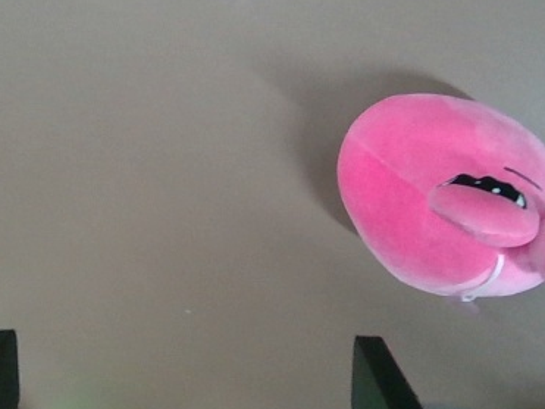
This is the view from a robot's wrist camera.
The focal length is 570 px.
the pink toy located at column 457, row 196 ahead of fingertips along the tool axis	18cm.
Vertical TCP aim correction toward the pink toy located at column 457, row 196 (wrist cam)	Up.
the pink toy located at column 457, row 196 left-right relation to gripper	Right.
